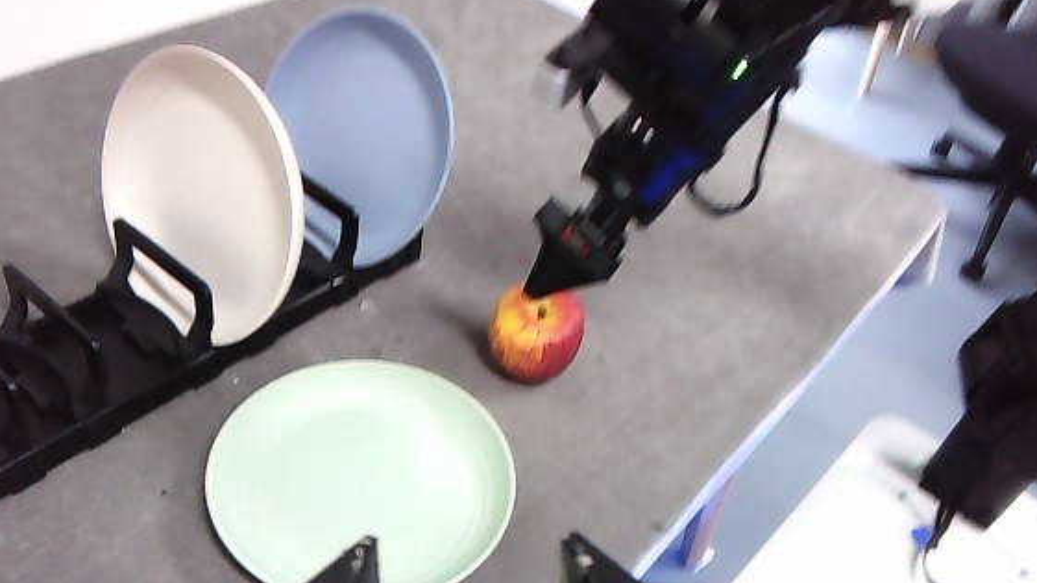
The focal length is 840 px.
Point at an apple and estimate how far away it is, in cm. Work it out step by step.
Location: (535, 335)
Edge pixels: (488, 329), (580, 340)
Size in pixels = sqrt((580 - 488)^2 + (340 - 329)^2) = 93 px
Real size: about 6.9 cm
Depth = focal length * real size / size in pixels = 840 * 6.9 / 93 = 62.3 cm
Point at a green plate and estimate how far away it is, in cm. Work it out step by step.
Location: (341, 452)
Edge pixels: (210, 458), (513, 503)
Size in pixels = sqrt((513 - 210)^2 + (503 - 458)^2) = 306 px
Real size: about 20.0 cm
Depth = focal length * real size / size in pixels = 840 * 20.0 / 306 = 54.9 cm
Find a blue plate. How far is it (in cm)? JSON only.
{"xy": [357, 91], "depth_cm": 69.4}
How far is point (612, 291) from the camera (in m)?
0.743
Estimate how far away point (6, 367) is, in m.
0.587
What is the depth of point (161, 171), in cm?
62.8
